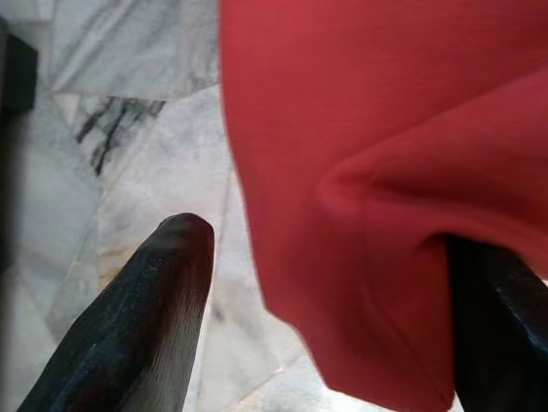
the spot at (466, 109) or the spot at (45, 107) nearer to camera the spot at (466, 109)
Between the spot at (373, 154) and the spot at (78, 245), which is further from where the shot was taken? the spot at (78, 245)
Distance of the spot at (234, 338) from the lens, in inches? around 27.7in
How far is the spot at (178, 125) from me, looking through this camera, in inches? around 28.4in
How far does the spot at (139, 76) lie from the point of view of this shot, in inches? around 29.3in
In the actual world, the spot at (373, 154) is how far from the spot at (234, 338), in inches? around 26.8in
